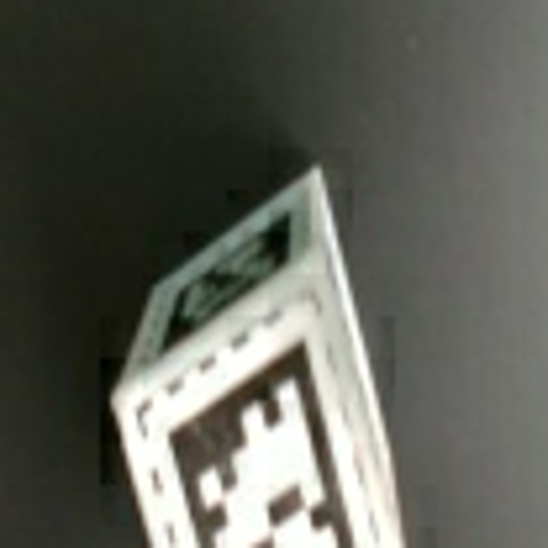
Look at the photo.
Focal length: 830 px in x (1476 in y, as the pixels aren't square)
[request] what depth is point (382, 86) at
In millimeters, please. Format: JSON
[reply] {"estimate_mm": 132}
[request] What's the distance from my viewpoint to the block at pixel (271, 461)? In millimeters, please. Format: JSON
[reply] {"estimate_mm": 110}
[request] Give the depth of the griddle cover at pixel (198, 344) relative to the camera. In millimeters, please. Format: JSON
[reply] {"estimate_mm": null}
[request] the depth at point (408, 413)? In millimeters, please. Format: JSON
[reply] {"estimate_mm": 140}
